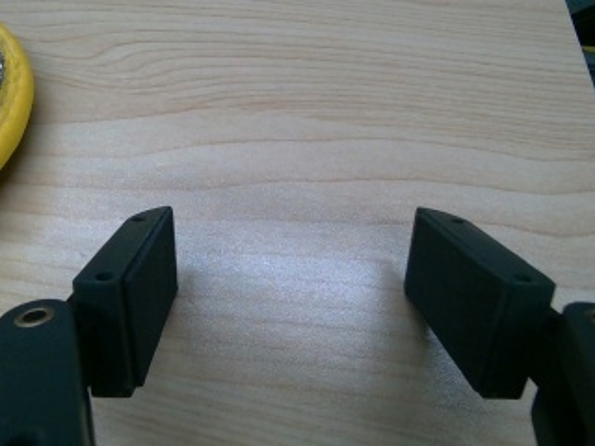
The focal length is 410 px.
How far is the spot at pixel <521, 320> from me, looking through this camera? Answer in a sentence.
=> The range from the camera to the spot at pixel <521, 320> is 6.8 cm.
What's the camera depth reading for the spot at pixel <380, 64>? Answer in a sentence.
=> From the viewpoint of this photo, the spot at pixel <380, 64> is 15.2 cm away.
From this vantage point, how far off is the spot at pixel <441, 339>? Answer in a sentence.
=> The distance from the camera to the spot at pixel <441, 339> is 8.3 cm.
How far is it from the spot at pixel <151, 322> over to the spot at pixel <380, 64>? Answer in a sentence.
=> The spot at pixel <151, 322> and the spot at pixel <380, 64> are 12.4 cm apart.
